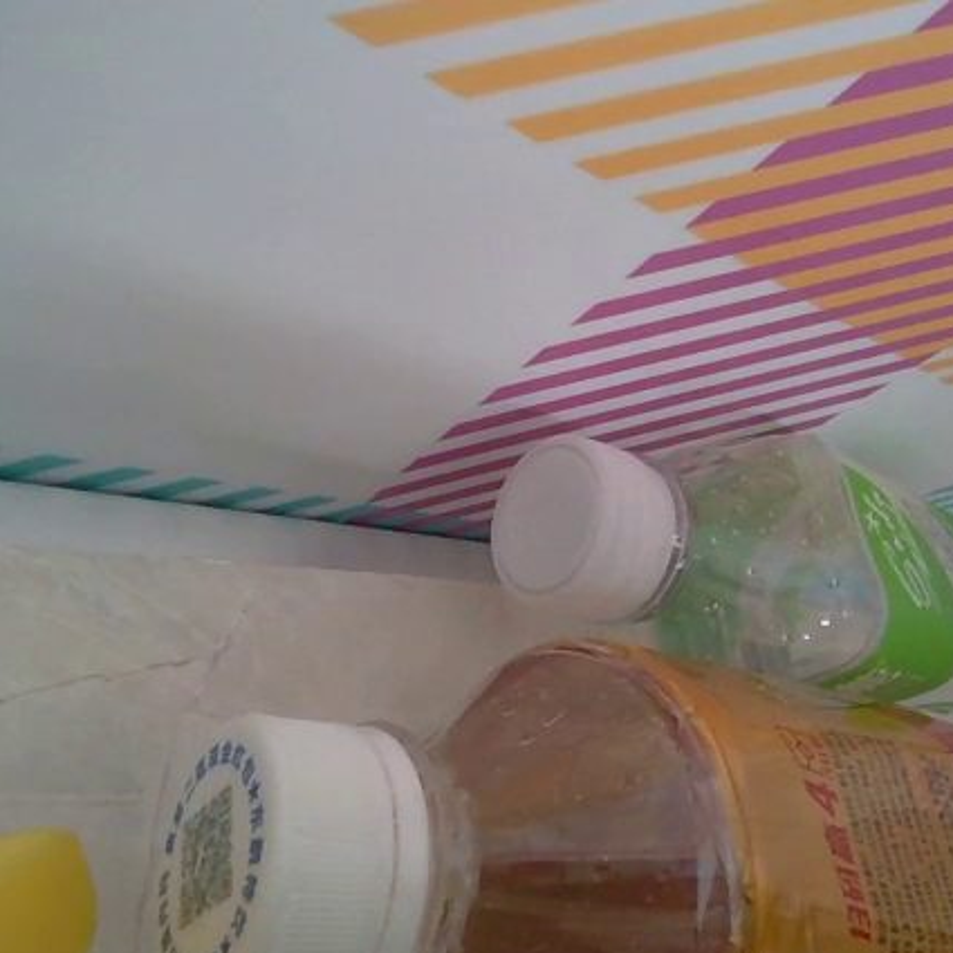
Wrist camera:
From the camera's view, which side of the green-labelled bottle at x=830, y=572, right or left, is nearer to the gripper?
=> left
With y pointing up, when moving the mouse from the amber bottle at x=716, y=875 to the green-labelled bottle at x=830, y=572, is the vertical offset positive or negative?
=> positive
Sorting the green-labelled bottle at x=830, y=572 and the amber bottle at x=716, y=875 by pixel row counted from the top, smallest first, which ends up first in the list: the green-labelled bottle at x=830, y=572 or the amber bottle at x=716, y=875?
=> the green-labelled bottle
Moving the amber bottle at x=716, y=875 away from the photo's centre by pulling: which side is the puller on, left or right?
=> right
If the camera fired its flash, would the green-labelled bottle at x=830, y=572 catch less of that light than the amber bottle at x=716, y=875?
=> yes
